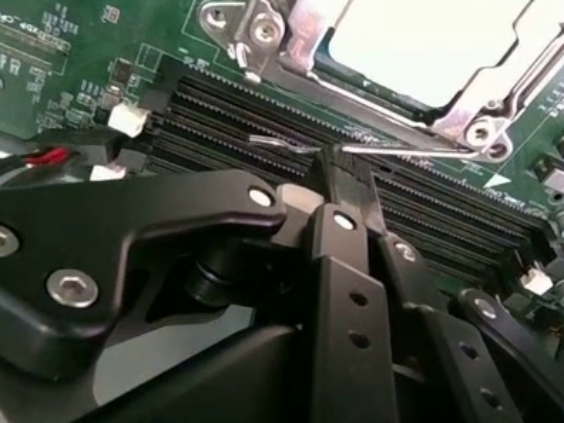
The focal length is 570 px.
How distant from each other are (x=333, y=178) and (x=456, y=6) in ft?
0.172

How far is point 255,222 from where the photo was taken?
106 mm

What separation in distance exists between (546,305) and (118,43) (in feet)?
0.612

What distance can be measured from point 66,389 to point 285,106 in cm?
11.1

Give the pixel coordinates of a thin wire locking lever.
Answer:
(410, 151)

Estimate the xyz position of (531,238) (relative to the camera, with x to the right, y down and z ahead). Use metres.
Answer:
(0.087, 0.009, 0.194)

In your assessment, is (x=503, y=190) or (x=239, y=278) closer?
(x=239, y=278)

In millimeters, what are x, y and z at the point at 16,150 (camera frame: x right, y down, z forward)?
(-82, -19, 174)

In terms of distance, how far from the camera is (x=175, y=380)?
7.3 cm

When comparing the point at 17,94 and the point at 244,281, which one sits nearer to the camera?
the point at 244,281

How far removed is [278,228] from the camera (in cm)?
11.2

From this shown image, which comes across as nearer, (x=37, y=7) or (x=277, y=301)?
(x=277, y=301)

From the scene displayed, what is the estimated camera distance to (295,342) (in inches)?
3.46

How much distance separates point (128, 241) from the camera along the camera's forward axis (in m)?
0.086

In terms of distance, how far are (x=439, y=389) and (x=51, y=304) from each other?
0.191ft

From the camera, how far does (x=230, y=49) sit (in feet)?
0.505

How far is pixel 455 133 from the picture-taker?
0.165 m

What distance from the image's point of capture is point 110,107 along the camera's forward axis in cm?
16.7
